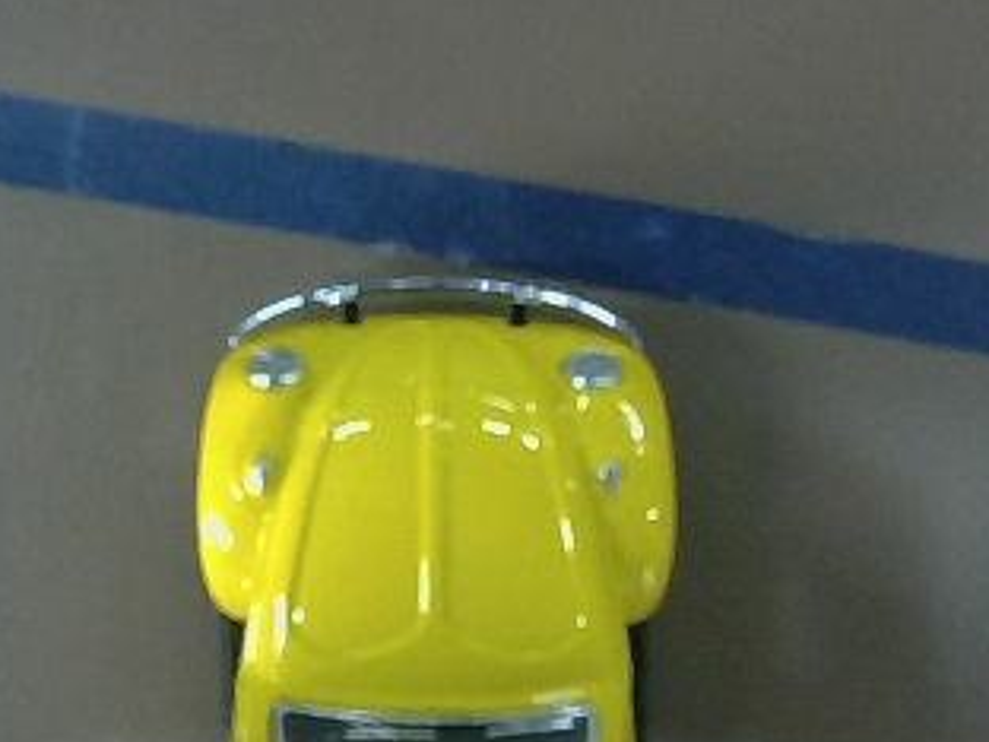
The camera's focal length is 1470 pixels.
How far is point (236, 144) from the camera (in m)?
0.164
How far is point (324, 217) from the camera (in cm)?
16.4
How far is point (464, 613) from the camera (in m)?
0.135
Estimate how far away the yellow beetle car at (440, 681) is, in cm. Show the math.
Actual size ≈ 3.7 cm
Edges: (236, 681), (632, 681)
Size in pixels = 632 − 236 = 396 px
Depth = focal length × actual size ÷ size in pixels = 1470 × 3.7 ÷ 396 = 13.7 cm
